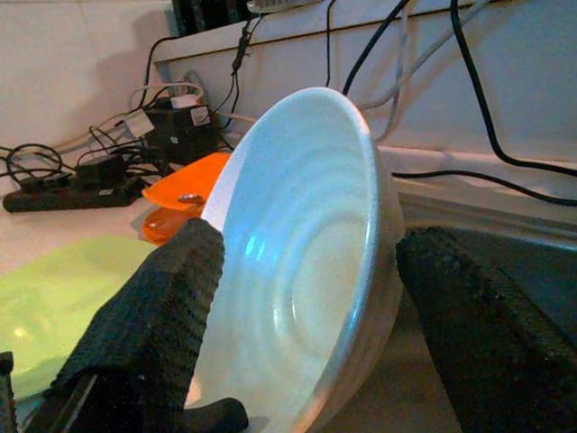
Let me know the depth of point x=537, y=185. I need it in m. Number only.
0.376

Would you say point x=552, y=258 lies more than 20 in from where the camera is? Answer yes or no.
no

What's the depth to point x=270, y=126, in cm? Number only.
20.3

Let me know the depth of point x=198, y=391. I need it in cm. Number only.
18.6

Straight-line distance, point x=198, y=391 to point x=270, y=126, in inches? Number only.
5.8

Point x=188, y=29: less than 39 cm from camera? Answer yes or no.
no

